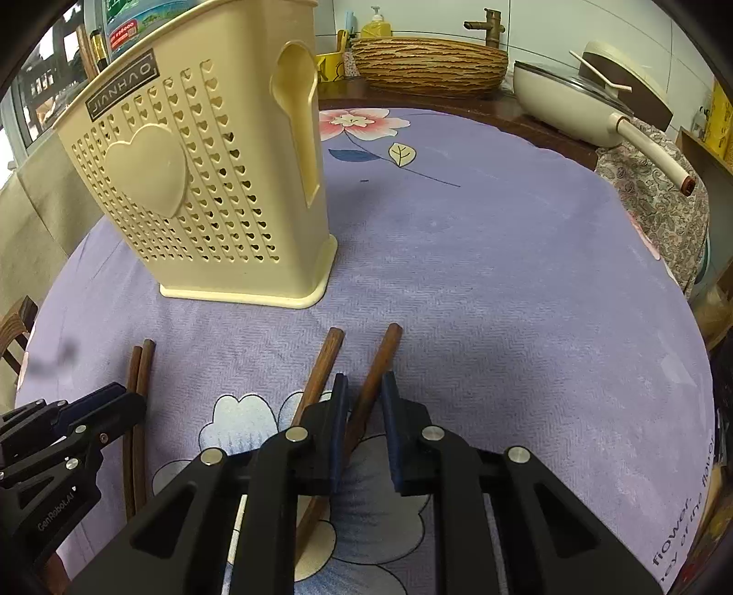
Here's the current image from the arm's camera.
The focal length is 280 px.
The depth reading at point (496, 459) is 0.07 m.
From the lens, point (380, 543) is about 0.09 m away.
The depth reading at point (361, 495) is 0.10 m.
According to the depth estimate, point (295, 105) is 0.10 m from the camera.
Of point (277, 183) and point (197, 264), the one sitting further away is point (197, 264).
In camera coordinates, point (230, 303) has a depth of 0.16 m.
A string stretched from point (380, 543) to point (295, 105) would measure 0.19 m.
